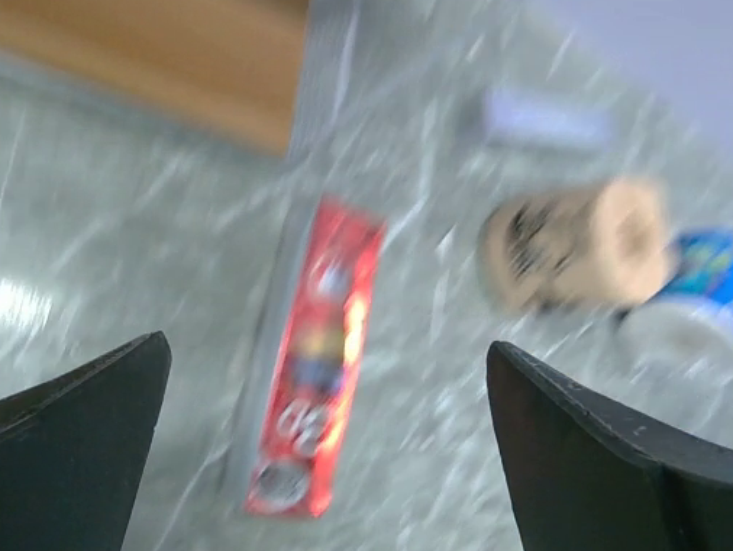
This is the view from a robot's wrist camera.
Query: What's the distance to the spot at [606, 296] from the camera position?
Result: 42.6 cm
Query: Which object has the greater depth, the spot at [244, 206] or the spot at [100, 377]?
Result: the spot at [244, 206]
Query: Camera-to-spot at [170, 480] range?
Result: 33.4 cm
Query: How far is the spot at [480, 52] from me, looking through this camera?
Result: 54.1 cm
